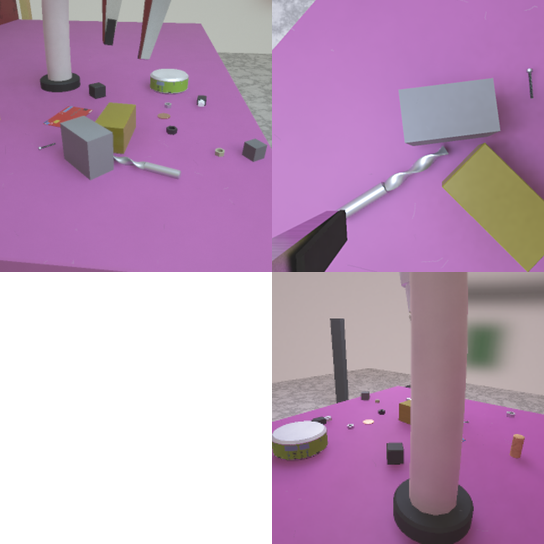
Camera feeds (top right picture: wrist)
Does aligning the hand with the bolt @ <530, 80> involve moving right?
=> Yep.
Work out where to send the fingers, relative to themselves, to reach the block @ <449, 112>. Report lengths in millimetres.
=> 1 right / 38 up / 101 forward
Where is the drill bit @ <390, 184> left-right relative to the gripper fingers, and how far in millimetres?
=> 49 left
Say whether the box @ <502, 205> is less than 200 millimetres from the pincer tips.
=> Yep.
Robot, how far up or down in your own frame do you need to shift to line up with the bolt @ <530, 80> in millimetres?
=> 64 up
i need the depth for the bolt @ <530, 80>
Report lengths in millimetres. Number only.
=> 259
